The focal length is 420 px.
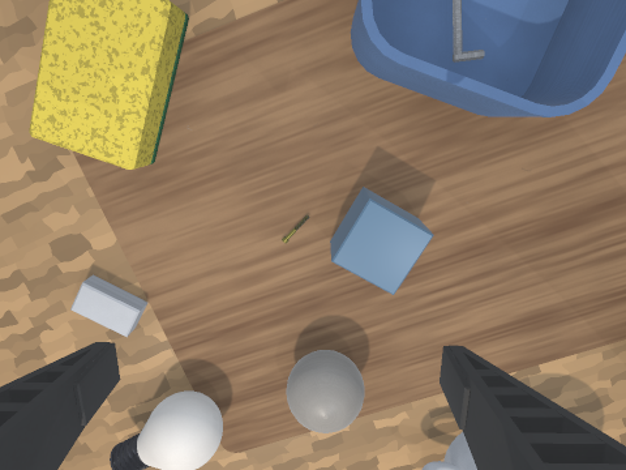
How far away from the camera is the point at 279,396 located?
0.340 metres

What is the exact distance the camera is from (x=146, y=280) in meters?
0.315

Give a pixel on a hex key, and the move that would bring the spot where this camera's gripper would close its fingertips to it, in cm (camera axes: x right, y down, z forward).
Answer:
(458, 37), offset (9.9, -15.5, 14.8)

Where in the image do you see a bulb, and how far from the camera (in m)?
[174, 436], 0.291 m

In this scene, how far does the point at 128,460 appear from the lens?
12.35 inches

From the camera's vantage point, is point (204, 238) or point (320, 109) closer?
point (320, 109)

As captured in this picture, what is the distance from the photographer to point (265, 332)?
32.5 centimetres

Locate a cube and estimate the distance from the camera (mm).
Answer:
(378, 240), 255 mm

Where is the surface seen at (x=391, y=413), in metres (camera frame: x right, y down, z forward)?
(0.065, 0.146, 0.343)

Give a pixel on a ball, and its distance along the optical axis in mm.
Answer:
(325, 391), 278 mm

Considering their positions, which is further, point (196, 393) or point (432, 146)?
point (196, 393)

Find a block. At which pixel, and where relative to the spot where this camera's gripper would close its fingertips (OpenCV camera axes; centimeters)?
(108, 306), offset (-13.8, 1.8, 19.4)

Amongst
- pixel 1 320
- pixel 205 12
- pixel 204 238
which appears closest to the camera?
pixel 205 12

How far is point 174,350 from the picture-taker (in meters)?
0.331

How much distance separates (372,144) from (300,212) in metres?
0.068

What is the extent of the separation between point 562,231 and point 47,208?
0.370 meters

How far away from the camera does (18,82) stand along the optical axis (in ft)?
0.917

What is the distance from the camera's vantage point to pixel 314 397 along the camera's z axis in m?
0.278

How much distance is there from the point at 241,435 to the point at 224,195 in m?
0.203

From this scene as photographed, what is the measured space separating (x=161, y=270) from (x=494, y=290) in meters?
0.249

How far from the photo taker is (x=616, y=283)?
0.307m

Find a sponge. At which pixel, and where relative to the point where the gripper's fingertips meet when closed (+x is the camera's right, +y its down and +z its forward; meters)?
(107, 77), offset (-0.110, -0.124, 0.133)

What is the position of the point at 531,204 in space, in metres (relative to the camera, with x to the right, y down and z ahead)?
(0.154, -0.022, 0.293)
